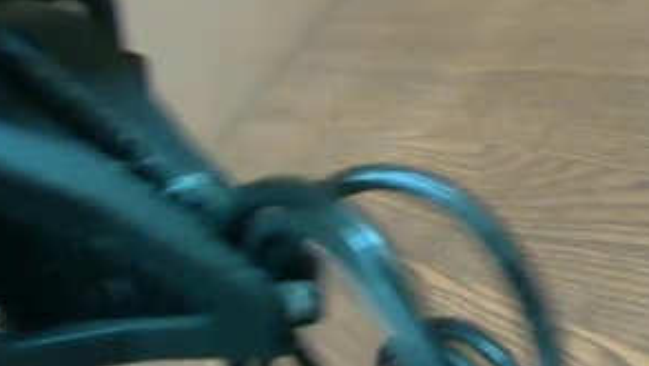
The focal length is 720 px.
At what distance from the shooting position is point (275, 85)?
1.011 m

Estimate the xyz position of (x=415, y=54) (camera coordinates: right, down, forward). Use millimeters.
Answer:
(103, -141, 807)

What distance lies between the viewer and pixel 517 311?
473 millimetres

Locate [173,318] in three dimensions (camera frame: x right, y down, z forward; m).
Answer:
(-0.027, 0.025, 0.138)

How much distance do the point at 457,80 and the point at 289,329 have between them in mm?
619

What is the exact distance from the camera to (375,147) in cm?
73.7

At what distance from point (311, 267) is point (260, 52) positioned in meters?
0.928

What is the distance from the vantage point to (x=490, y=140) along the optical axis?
0.617m

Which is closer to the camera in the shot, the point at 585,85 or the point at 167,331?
the point at 167,331

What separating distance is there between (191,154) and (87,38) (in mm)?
38

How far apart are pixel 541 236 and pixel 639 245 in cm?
8.0

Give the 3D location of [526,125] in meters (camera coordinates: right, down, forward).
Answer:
(0.171, -0.050, 0.598)

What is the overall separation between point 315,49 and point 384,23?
4.76 inches

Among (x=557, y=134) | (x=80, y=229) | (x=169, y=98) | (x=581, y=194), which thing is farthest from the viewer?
(x=169, y=98)

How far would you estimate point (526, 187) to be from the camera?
0.547 m

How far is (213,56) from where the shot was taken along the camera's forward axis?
1009mm

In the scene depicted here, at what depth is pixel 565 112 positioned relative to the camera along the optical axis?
0.574 m

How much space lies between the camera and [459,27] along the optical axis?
783 mm

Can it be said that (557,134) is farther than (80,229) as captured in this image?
Yes

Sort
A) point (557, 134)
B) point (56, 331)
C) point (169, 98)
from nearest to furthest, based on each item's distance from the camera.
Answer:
point (56, 331) → point (557, 134) → point (169, 98)

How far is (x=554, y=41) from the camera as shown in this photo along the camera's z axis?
2.133ft

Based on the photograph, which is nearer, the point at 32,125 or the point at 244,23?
the point at 32,125

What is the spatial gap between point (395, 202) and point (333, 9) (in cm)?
48.0
